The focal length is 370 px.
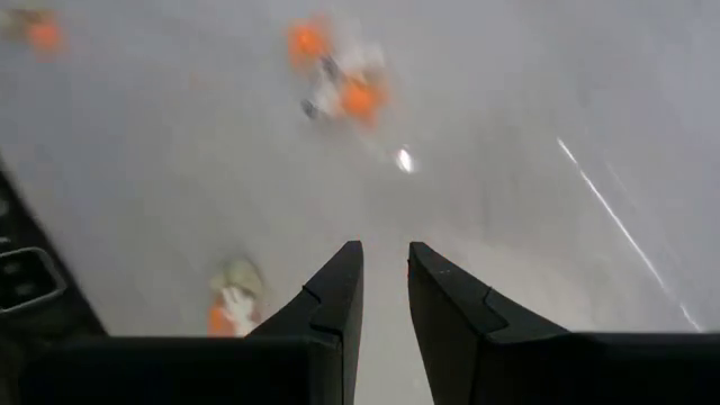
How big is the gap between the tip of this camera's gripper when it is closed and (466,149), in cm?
10.1

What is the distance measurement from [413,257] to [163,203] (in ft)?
0.699

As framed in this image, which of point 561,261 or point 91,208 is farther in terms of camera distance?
point 91,208

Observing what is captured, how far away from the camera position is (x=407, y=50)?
0.625ft

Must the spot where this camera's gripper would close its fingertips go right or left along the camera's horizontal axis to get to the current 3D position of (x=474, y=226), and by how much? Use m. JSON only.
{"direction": "right", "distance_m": 0.050}

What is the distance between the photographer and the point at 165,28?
232 mm

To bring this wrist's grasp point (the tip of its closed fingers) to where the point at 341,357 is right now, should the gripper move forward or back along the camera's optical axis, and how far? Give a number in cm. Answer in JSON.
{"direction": "back", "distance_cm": 5.2}

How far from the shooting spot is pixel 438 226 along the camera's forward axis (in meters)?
0.197

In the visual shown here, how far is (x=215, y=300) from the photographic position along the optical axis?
0.231m

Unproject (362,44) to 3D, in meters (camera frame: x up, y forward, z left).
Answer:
(0.084, 0.197, -0.003)

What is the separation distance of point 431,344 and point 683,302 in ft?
0.519

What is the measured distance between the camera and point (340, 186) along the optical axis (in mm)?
211

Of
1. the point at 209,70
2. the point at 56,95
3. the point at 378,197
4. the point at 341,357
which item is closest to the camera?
the point at 341,357

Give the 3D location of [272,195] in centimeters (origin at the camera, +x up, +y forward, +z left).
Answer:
(0.3, 22.5, 5.2)

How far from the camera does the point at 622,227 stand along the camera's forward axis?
0.171 meters

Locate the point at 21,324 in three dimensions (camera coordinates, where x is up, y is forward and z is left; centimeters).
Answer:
(-8.8, 25.6, 23.8)

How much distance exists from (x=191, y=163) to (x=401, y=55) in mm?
149

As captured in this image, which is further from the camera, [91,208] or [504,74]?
[91,208]

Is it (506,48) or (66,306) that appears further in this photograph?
(66,306)

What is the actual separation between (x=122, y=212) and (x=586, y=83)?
0.981 ft

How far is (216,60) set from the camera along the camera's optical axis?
22.5cm

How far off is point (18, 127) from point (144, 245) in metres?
0.146

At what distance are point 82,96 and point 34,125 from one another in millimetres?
57

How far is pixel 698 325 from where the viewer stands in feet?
0.549

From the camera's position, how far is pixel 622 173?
0.554 ft

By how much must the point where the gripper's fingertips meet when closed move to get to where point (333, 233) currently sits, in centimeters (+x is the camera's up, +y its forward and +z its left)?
(-0.1, 10.7, 2.5)

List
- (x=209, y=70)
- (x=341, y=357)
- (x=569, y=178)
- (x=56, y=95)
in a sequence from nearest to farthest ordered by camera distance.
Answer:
(x=341, y=357), (x=569, y=178), (x=209, y=70), (x=56, y=95)
